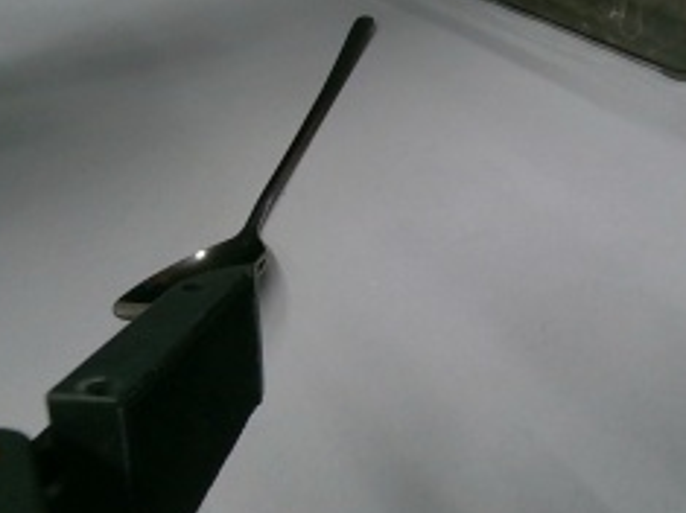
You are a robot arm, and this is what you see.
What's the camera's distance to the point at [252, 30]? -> Approx. 0.314 m
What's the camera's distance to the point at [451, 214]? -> Approx. 0.195 m
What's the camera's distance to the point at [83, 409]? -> Approx. 0.066 m
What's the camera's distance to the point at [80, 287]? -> Approx. 0.216 m
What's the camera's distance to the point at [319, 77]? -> Approx. 0.270 m
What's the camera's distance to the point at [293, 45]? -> Approx. 0.294 m
